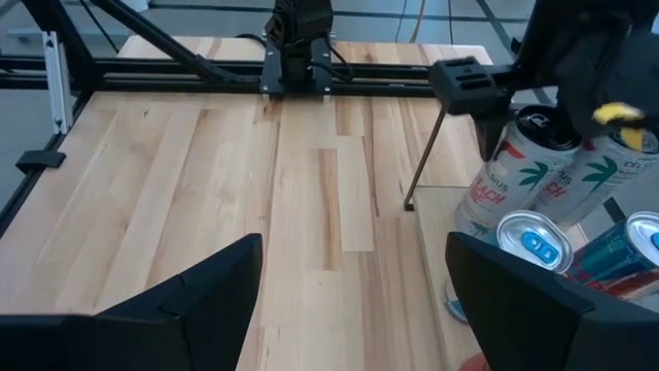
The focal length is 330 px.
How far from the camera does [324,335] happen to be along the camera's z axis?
362 mm

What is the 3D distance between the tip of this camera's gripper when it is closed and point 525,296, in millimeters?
50

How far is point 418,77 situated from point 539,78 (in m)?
0.411

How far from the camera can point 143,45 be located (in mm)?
658

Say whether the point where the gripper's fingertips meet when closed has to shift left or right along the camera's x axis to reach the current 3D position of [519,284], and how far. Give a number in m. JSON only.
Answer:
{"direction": "right", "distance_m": 0.032}

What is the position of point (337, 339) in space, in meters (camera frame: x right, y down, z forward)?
(0.012, 0.164, 0.360)

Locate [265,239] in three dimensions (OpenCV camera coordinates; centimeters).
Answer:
(-7.8, 6.6, 42.9)

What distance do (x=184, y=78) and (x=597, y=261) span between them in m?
0.632

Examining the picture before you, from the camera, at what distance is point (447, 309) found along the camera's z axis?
0.339 metres

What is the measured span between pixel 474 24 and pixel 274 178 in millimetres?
2659

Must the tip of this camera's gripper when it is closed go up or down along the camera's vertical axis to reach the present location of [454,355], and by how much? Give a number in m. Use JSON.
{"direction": "down", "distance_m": 0.141}

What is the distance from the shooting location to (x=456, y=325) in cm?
33.2

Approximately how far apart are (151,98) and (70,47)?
0.433 ft

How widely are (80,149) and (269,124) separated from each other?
0.289 m

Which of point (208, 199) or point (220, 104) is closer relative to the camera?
point (208, 199)

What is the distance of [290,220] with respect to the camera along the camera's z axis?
1.467 feet

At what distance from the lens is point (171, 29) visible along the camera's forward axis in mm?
2279

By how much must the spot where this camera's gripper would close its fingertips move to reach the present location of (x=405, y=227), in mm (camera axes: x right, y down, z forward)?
(95, 34, 339)

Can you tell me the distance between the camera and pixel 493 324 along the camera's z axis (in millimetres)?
82

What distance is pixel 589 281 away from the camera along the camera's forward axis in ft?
0.909

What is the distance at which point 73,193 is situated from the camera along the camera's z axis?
1.505 ft

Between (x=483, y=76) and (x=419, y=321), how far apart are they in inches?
10.47

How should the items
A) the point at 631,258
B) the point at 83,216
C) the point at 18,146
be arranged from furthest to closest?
1. the point at 18,146
2. the point at 83,216
3. the point at 631,258

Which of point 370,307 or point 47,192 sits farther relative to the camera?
point 47,192

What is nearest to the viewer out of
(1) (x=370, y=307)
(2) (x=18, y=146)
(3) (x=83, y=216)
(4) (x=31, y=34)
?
(1) (x=370, y=307)

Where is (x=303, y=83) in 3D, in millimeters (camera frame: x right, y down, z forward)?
(-40, -182, 586)

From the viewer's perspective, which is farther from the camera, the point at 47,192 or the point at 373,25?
the point at 373,25
